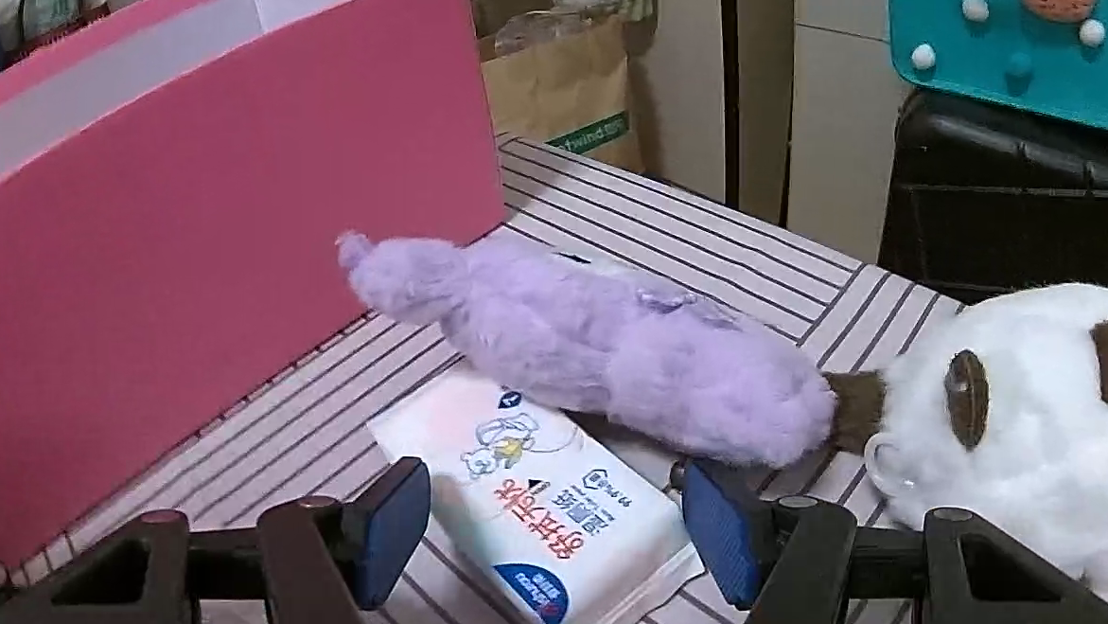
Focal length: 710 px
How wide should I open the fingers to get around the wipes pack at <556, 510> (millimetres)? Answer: 44 mm
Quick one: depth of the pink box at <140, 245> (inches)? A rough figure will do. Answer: 7 in
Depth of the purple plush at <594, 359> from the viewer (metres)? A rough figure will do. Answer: 0.16 m
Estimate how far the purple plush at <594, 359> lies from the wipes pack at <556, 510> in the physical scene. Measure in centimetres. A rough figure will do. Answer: 4 cm
